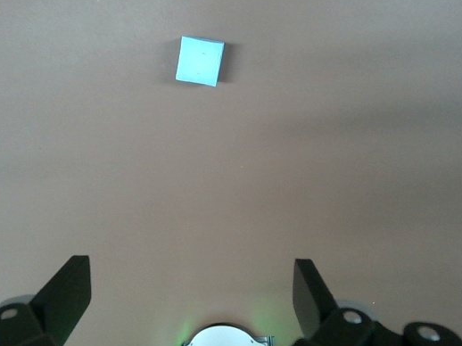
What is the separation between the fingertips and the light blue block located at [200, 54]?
374 mm
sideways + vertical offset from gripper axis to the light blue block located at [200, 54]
10 mm left, then 164 mm up
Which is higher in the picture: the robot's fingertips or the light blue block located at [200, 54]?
the light blue block located at [200, 54]
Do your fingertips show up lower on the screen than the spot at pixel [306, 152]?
yes
